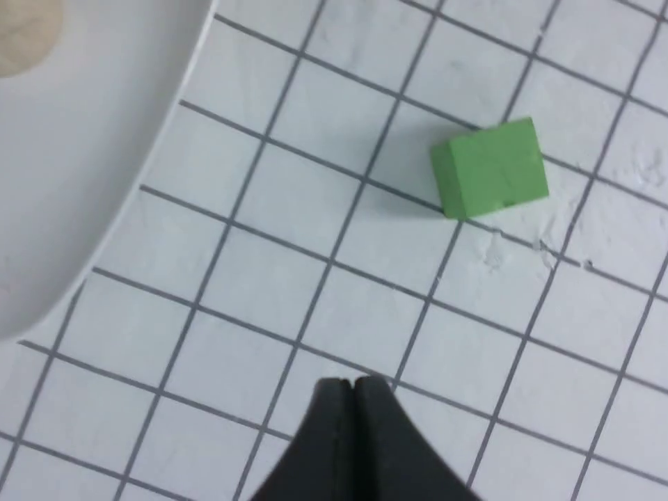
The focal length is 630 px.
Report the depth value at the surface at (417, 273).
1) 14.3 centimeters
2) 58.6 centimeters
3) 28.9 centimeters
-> 3
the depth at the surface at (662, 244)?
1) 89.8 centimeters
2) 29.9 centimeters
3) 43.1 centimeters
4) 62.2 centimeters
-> 2
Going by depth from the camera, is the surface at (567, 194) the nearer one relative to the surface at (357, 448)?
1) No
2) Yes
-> 1
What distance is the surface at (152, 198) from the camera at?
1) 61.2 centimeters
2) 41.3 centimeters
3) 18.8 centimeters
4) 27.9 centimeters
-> 4
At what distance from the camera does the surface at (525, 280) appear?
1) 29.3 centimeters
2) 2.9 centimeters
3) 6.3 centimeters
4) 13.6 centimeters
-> 1
